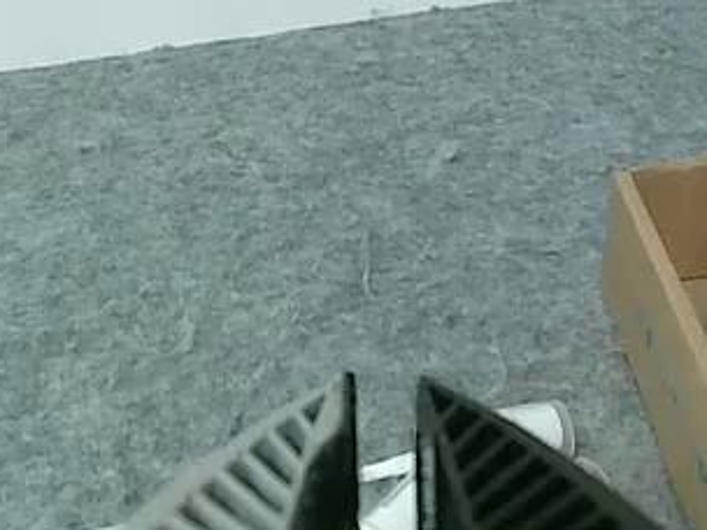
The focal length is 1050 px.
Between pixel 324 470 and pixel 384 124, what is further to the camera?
pixel 384 124

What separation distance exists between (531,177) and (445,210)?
38mm

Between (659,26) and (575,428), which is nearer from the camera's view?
(575,428)

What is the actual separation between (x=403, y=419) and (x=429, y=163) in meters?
0.125

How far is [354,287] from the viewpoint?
1.193 ft

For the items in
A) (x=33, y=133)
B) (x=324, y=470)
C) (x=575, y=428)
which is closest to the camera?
(x=324, y=470)

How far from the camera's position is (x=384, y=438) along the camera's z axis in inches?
12.55

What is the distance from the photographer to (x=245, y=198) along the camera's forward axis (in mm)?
399

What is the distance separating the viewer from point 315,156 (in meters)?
0.416

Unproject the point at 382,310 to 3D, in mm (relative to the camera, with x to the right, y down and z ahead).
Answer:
(10, 15, 355)

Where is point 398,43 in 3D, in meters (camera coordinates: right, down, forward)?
(0.020, -0.100, 0.468)

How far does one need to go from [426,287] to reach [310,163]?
81 mm

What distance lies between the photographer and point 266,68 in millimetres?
459

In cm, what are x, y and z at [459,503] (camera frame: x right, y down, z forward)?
(1.1, 2.4, 10.8)

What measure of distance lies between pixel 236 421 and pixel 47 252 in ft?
0.342

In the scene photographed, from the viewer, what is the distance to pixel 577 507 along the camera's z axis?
0.103 m

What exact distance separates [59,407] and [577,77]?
248 millimetres

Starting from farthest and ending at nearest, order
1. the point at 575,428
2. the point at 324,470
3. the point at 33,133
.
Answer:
1. the point at 33,133
2. the point at 575,428
3. the point at 324,470

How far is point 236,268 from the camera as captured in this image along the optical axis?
1.220 feet

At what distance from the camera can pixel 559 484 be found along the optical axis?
0.349ft

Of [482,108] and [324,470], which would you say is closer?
[324,470]

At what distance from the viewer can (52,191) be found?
405mm

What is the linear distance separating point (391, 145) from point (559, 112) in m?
0.072
